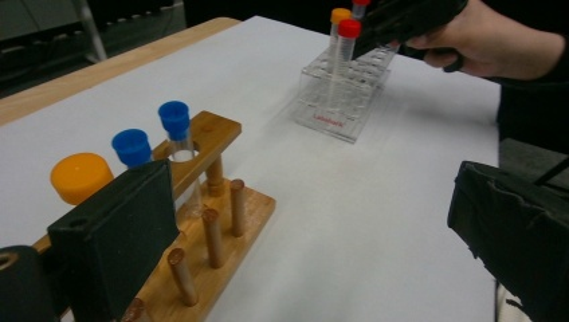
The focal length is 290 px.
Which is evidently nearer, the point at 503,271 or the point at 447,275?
the point at 503,271

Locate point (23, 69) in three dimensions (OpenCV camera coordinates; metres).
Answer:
(-1.402, -0.497, 1.554)

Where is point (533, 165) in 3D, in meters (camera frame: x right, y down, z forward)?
(1.106, 0.018, 1.284)

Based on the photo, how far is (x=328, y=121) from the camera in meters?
0.346

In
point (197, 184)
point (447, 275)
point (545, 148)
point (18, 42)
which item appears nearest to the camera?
point (197, 184)

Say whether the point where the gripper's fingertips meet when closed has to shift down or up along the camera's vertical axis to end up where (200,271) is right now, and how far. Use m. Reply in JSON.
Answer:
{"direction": "down", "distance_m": 0.070}

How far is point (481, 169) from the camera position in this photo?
79 mm

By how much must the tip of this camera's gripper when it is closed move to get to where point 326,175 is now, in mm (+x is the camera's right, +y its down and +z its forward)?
(35, 7, 192)

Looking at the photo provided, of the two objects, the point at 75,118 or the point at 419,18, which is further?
the point at 75,118

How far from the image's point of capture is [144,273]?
0.239ft

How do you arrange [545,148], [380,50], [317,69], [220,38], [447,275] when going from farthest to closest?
[545,148] > [220,38] > [380,50] > [317,69] > [447,275]

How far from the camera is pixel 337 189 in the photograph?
292mm

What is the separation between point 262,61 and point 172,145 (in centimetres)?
35.5

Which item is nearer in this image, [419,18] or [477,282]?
[477,282]

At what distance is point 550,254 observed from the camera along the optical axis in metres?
0.059

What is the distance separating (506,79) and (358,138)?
0.615 feet

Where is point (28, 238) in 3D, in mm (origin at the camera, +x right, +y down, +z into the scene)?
(-202, 61, 229)

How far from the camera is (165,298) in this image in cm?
18.9

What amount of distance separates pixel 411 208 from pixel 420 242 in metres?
0.037

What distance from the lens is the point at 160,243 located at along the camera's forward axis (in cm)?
8.0

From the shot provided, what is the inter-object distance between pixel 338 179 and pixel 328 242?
77 millimetres

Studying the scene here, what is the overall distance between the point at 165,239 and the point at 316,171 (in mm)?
236

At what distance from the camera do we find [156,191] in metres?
0.077

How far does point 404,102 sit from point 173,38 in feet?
1.491

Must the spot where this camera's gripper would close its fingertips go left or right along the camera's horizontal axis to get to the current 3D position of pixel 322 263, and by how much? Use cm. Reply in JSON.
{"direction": "right", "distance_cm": 2.1}

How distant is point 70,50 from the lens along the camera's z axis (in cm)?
175.0

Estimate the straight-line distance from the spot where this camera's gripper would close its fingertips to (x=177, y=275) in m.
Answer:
0.099
